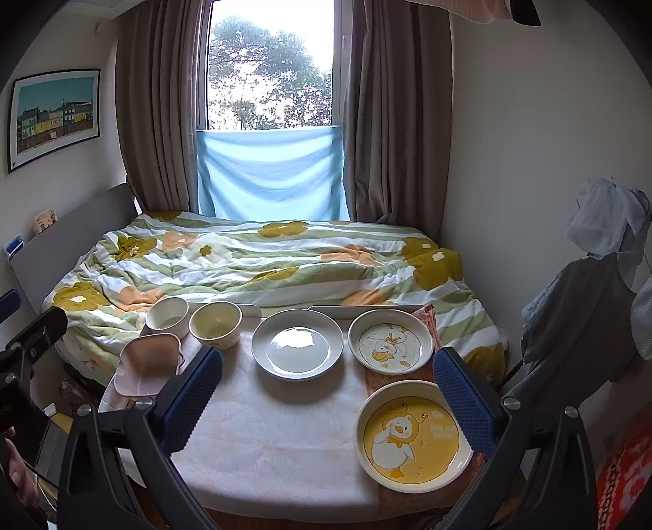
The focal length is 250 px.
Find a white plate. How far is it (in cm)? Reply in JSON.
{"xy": [295, 345], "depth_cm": 50.3}
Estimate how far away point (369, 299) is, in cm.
90.1
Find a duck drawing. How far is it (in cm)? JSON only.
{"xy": [392, 449], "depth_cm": 30.5}
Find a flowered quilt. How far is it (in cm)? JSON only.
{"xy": [198, 258], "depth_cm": 110.4}
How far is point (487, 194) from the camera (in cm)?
90.7
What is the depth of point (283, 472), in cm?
28.9
